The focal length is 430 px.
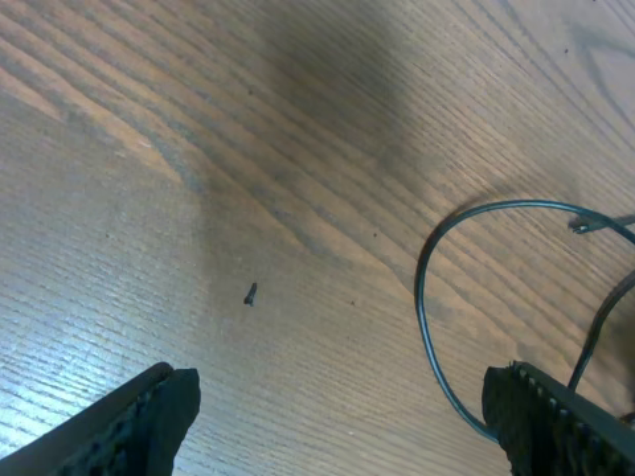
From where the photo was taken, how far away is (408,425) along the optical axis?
25.8 centimetres

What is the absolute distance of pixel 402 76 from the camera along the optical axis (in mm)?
268

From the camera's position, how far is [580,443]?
0.064m

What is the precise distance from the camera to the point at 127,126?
21.8 centimetres

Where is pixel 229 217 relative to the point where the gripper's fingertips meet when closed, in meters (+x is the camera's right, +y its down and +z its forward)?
(-0.051, -0.045, 0.136)

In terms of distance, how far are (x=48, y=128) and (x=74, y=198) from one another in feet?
0.114

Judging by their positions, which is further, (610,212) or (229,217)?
(610,212)

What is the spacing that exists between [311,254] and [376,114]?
95 millimetres

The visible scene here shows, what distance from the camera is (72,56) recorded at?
21.2cm

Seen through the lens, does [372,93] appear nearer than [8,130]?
No

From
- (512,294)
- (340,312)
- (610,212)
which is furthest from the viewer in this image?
(610,212)

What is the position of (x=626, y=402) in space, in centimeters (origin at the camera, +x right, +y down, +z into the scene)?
(24.0, 12.8, 31.7)

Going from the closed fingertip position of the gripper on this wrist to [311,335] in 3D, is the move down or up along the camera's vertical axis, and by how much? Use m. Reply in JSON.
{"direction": "down", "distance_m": 0.021}

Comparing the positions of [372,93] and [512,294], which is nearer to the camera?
[372,93]

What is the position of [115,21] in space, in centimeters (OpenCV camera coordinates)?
(-10.0, -10.8, 21.9)

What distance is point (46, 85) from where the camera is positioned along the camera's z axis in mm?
208

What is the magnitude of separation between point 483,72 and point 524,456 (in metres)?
0.270

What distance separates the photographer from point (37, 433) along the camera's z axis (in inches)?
7.88

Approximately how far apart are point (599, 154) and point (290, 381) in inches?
11.31

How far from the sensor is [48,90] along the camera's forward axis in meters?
0.208

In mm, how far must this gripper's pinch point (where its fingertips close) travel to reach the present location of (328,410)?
161

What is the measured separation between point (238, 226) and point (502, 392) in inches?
6.57

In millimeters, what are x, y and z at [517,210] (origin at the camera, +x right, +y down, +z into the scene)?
(140, -19, 292)

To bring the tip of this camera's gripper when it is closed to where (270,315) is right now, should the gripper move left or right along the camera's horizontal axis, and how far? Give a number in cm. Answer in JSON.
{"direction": "left", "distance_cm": 3.0}

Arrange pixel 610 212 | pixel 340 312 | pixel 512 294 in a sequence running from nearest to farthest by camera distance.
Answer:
pixel 340 312, pixel 512 294, pixel 610 212

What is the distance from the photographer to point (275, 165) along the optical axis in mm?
240

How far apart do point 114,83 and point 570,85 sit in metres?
0.310
